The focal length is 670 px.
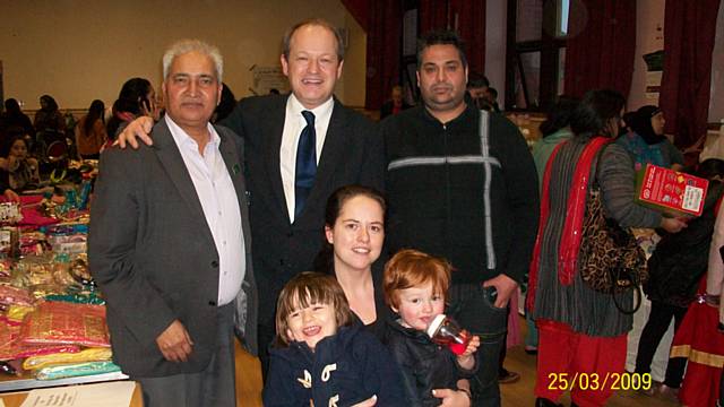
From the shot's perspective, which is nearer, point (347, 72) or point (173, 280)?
point (173, 280)

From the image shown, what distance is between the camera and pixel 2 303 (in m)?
2.45

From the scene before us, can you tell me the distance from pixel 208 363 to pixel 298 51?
1.02 m

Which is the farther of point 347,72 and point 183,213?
point 347,72

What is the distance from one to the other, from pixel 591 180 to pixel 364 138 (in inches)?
53.2

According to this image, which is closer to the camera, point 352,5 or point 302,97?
point 302,97

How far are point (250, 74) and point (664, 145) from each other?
380 inches

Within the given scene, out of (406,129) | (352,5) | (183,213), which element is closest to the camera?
(183,213)

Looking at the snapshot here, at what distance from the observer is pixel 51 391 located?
71.7 inches

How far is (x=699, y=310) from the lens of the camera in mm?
3336

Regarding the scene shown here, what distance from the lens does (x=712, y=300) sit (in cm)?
317

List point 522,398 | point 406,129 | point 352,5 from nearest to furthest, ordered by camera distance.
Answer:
point 406,129 < point 522,398 < point 352,5

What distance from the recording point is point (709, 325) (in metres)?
3.27

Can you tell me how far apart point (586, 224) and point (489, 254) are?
0.92 metres

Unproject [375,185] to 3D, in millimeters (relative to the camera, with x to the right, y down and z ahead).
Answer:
(42, -57, 2178)

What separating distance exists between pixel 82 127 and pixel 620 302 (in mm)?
7630

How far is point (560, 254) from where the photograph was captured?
3143mm

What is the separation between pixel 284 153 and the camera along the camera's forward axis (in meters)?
2.16

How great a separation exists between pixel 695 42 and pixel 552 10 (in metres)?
2.43

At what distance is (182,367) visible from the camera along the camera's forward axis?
2035 mm

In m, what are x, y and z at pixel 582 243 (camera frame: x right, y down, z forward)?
(1.01, 0.19, 3.09)

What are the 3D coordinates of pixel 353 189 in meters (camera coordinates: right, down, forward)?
(-0.02, -0.04, 1.95)

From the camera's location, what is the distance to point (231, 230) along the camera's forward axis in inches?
82.4
